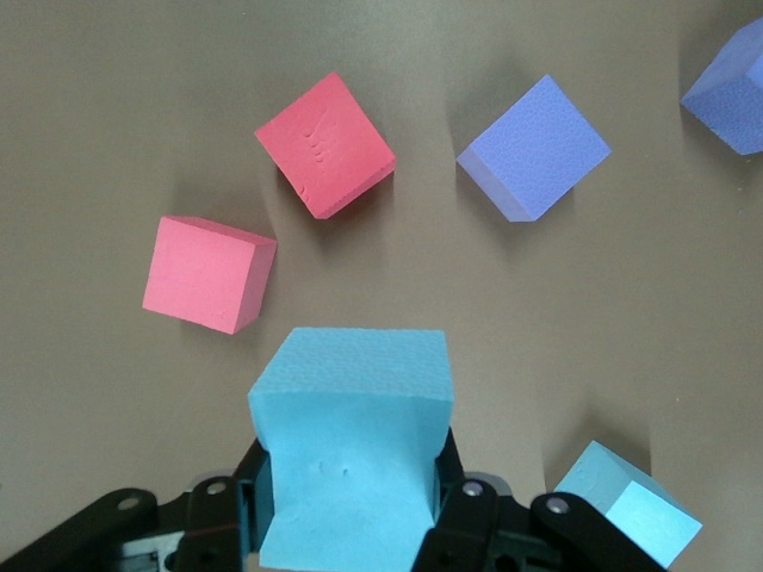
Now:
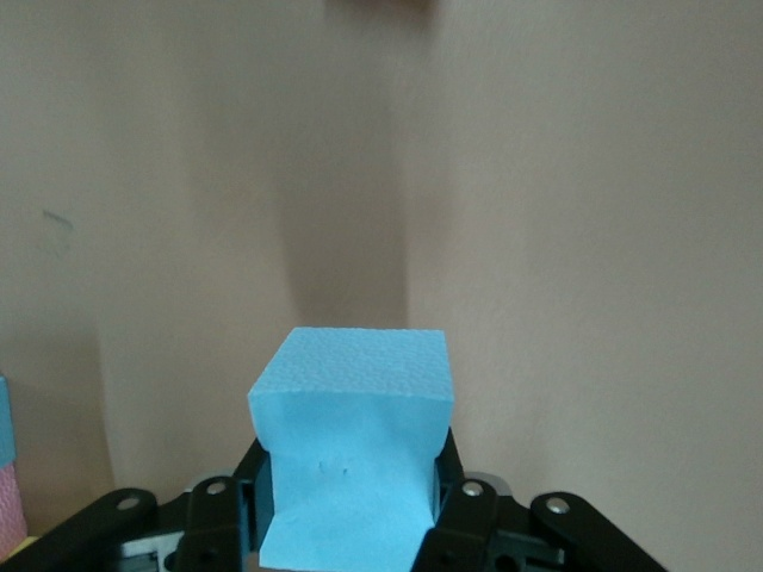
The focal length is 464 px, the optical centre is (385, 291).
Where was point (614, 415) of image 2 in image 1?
out of view
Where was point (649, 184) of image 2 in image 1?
hidden
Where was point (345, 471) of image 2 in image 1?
moved
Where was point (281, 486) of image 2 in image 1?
moved
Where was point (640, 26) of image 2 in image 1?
hidden
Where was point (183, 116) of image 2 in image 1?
[84, 407]
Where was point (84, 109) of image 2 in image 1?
[7, 404]
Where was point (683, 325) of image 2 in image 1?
hidden
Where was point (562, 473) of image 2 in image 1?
out of view
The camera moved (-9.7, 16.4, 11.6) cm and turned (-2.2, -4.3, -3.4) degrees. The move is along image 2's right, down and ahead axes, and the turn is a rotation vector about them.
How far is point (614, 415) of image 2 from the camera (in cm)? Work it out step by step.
Same point in image 1: out of view, so can't triangulate
Estimated depth ~ 27.1 cm
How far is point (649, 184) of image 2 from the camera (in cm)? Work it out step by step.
Same point in image 1: hidden, so can't triangulate
Estimated depth ~ 24.6 cm
